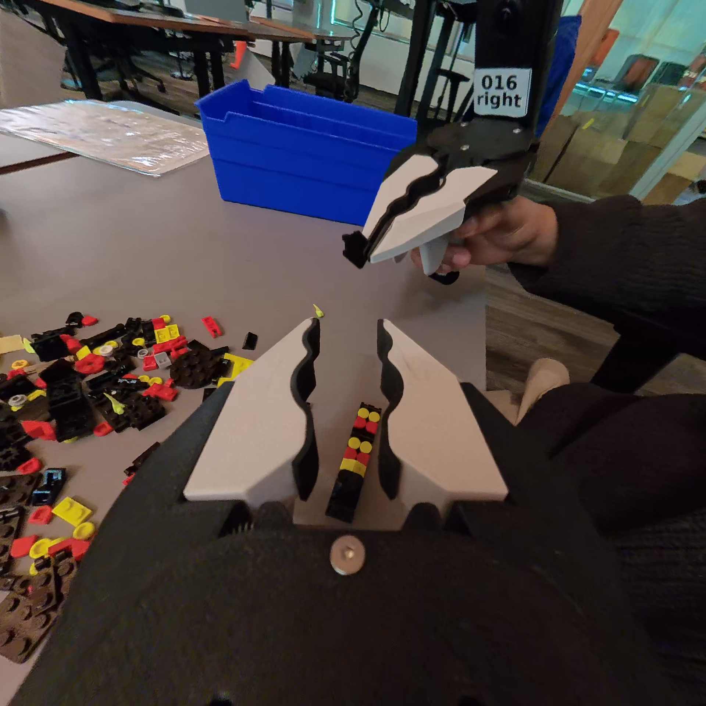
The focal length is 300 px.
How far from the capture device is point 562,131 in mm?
3155

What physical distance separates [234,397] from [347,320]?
20.7cm

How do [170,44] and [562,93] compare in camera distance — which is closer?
[170,44]

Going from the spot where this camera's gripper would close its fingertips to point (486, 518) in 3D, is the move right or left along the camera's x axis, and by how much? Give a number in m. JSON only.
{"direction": "right", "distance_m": 0.027}

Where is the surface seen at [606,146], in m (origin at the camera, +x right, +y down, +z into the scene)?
(2.688, -2.188, 3.145)

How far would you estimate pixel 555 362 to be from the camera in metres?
0.332

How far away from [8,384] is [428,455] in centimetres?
25.1

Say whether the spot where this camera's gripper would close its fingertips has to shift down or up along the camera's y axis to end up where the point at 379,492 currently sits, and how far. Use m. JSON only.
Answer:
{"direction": "down", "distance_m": 0.102}

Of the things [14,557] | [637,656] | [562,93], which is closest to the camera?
[637,656]

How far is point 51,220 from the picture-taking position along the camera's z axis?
0.306 m

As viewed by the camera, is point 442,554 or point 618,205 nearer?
point 442,554

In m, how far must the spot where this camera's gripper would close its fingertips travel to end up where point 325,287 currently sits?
0.175

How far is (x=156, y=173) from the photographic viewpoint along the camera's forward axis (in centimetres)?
41.2

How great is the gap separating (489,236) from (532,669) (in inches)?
10.94

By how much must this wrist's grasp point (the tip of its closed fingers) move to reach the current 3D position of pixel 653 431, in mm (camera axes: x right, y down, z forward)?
(185, 63, 30)

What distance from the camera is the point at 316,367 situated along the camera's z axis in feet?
0.799

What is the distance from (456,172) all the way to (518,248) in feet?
0.379

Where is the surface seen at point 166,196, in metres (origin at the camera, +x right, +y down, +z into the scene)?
(-0.239, -0.200, 0.380)

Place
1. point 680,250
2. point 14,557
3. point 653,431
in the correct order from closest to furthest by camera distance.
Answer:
point 14,557 → point 653,431 → point 680,250

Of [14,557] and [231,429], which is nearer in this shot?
[231,429]

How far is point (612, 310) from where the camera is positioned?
302mm

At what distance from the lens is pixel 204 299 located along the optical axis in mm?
272

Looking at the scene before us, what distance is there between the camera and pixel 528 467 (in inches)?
2.72

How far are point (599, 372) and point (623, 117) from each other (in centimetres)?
450.9

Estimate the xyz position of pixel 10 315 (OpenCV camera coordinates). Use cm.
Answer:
(-25.7, -2.8, 22.3)

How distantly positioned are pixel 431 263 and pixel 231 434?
0.603 ft

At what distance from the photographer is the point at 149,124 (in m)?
0.535
